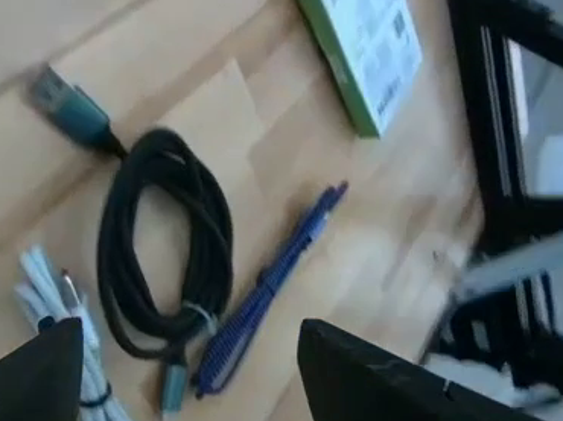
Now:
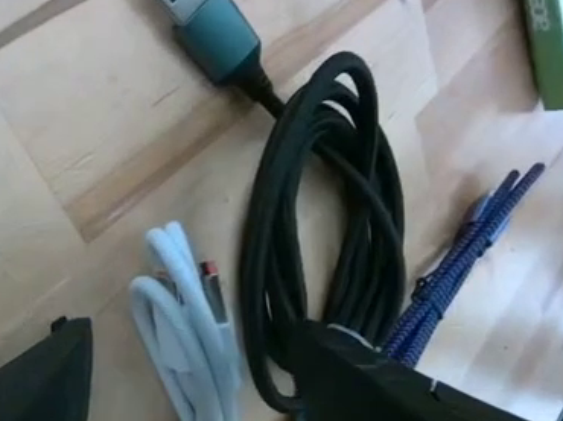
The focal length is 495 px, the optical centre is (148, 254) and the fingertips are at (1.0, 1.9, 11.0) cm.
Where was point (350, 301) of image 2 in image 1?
[197, 286]
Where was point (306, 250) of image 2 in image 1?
[163, 250]
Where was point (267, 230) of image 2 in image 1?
[108, 245]
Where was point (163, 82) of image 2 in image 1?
[48, 147]
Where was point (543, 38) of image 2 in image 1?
[346, 88]
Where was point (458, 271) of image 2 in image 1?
[287, 261]
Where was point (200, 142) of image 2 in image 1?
[77, 183]
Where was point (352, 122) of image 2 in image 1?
[185, 163]
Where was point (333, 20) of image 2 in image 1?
[172, 92]
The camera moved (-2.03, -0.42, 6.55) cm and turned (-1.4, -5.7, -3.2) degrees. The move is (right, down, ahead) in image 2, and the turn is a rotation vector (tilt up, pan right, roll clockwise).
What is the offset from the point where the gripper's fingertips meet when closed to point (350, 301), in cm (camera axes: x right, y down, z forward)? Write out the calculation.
Match in image 1: (197, 286)
Lens distortion: small
Without the rotation = (197, 286) rotated by (1.4, 5.7, 3.2) degrees = (246, 278)
Shift in x = 246 - 350 = -104 px
Pixels from centre = 246 - 148 = 98 px
Depth = (focal length * move right - pixels from centre * move ahead) / shift = (495 * (-2.03) - 98 * 6.55) / (-104) = (-1004.85 - 641.9) / (-104) = -1646.75 / (-104) = 15.8 cm
Right of the camera = (x - centre x) * depth / focal length = (350 - 148) * 15.8 / 495 = 6.4 cm
Down from the camera = (y - centre y) * depth / focal length = (301 - 254) * 15.8 / 495 = 1.5 cm
Offset = (right, down, depth) - fingertips = (6.4, 1.5, 15.8) - (1.0, 1.9, 11.0) = (5.4, -0.4, 4.8) cm
If I closed now, would that point be between the fingertips? no
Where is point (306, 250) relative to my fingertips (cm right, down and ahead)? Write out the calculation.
Match in image 1: (163, 250)
Lens distortion: small
Without the rotation = (163, 250) rotated by (1.4, 5.7, 3.2) degrees = (213, 240)
Shift in x = 213 - 306 = -93 px
Pixels from centre = 213 - 148 = 65 px
Depth = (focal length * move right - pixels from centre * move ahead) / shift = (495 * (-2.03) - 65 * 6.55) / (-93) = (-1004.85 - 425.75) / (-93) = -1430.6 / (-93) = 15.4 cm
Right of the camera = (x - centre x) * depth / focal length = (306 - 148) * 15.4 / 495 = 4.9 cm
Down from the camera = (y - centre y) * depth / focal length = (250 - 254) * 15.4 / 495 = -0.1 cm
Offset = (right, down, depth) - fingertips = (4.9, -0.1, 15.4) - (1.0, 1.9, 11.0) = (3.9, -2.0, 4.4) cm
If I closed now, would that point be between the fingertips? no
